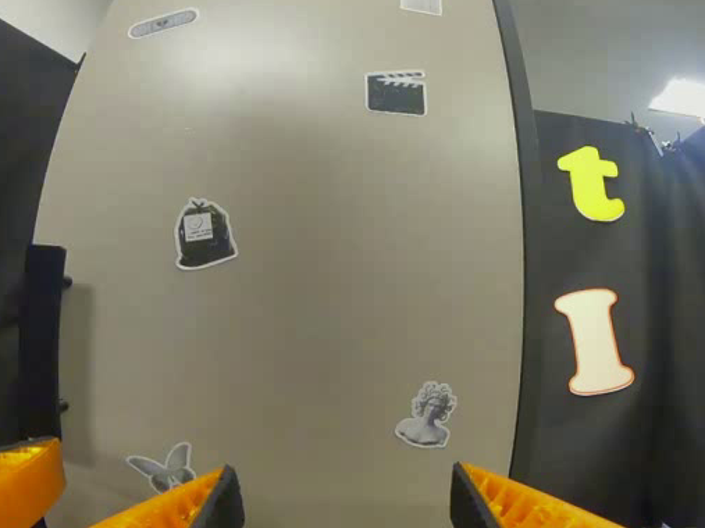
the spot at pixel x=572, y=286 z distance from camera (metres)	0.964
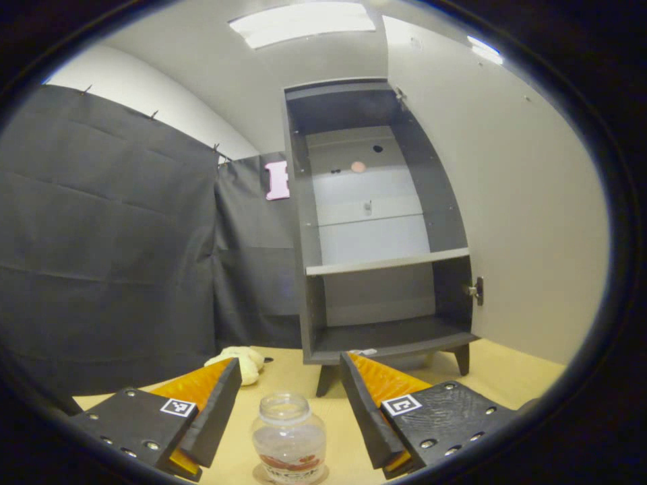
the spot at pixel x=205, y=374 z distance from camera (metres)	0.107
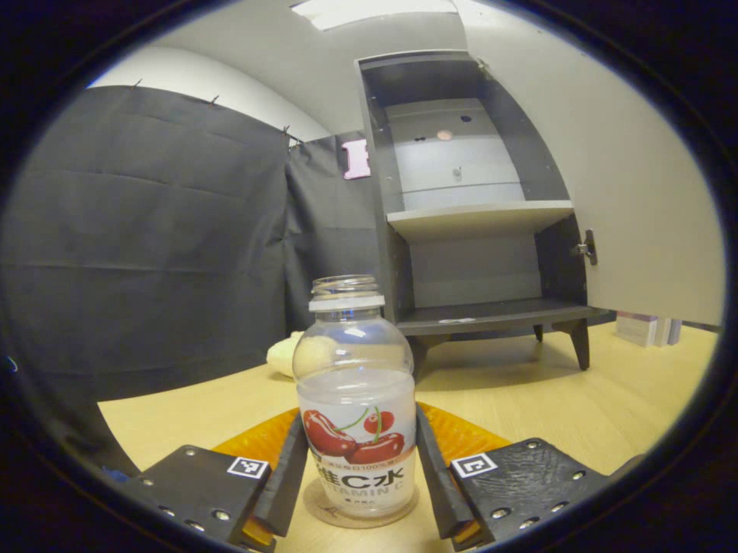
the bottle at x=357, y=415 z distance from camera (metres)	0.095
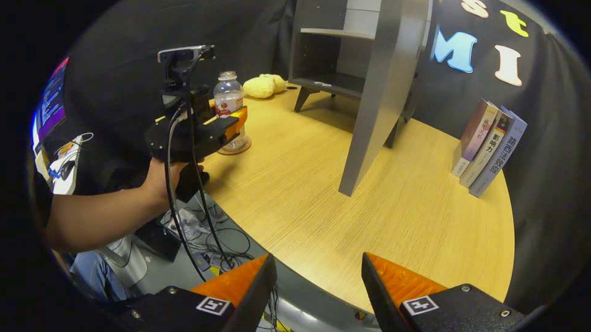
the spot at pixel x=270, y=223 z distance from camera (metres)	0.306
